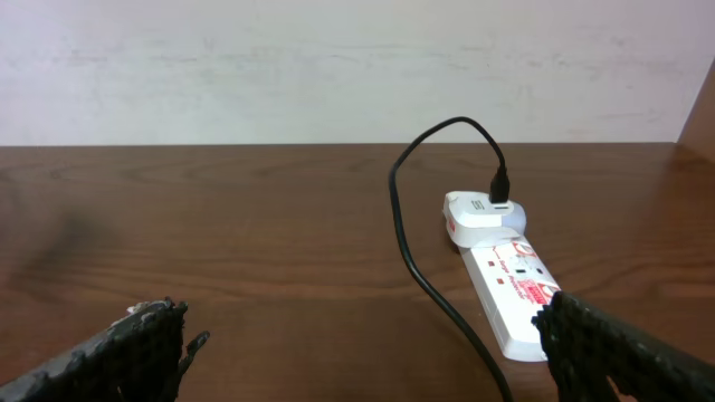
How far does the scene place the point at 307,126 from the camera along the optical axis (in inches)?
23.86

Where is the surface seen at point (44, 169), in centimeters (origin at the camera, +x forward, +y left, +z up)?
(54.6, 47.1, 4.5)

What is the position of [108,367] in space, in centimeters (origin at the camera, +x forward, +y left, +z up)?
(6.9, 4.7, -3.3)

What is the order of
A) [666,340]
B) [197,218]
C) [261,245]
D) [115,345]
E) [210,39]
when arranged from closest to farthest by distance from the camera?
1. [115,345]
2. [666,340]
3. [261,245]
4. [197,218]
5. [210,39]

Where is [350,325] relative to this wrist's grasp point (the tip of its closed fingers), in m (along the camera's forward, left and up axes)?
(0.203, 0.003, -0.069)

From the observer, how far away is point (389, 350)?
0.911ft

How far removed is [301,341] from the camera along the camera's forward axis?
0.936ft

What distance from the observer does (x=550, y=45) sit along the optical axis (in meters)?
0.547

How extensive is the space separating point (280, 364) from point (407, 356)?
0.309 feet

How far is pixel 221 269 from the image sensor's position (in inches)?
14.01

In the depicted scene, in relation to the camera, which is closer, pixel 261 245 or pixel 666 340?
pixel 666 340

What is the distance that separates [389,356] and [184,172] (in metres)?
0.411

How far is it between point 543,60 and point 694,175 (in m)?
0.273

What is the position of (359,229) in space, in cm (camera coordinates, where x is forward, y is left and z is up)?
(41.1, -0.6, -3.4)

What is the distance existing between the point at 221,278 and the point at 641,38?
672 millimetres

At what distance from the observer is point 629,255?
0.374m

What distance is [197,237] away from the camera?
40.0 cm

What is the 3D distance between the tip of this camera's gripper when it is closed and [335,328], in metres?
0.213

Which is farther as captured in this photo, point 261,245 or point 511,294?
point 261,245

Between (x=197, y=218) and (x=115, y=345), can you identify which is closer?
(x=115, y=345)

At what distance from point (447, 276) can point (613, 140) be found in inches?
19.38

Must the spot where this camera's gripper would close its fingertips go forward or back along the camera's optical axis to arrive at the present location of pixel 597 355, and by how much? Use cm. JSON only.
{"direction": "back", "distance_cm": 2.0}

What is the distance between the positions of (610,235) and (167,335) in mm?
457

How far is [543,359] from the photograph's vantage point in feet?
0.867

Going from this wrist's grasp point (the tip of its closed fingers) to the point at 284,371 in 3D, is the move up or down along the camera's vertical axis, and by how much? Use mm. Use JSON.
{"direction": "down", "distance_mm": 91}

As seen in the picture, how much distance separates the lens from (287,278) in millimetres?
345

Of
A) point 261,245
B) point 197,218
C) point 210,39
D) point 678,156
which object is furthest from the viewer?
point 678,156
